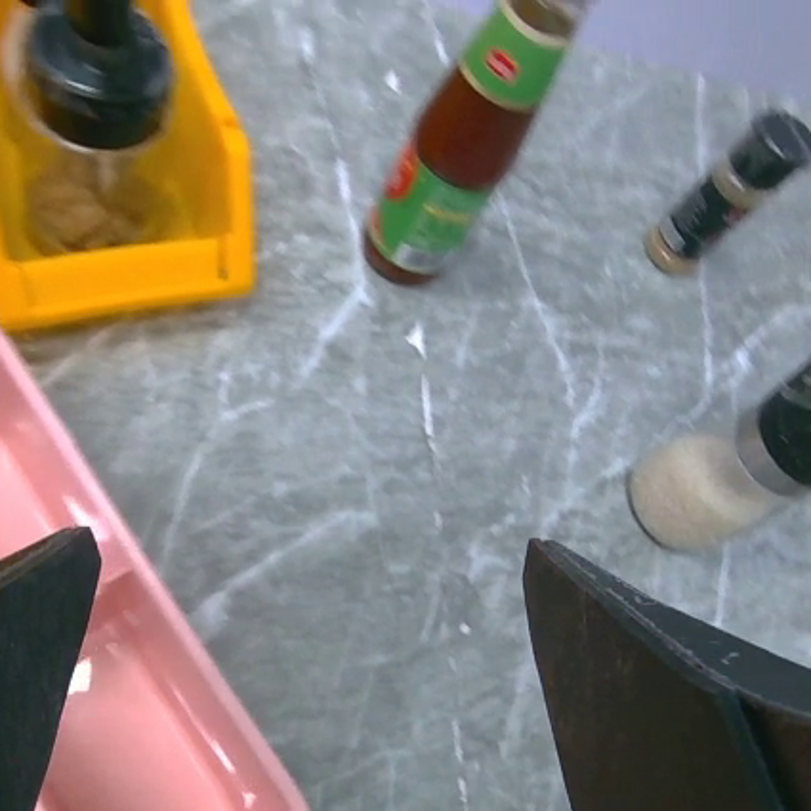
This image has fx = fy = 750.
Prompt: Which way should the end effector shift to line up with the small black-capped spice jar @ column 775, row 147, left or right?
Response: Right.

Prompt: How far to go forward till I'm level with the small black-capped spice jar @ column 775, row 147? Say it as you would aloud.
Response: Thirty-two centimetres.

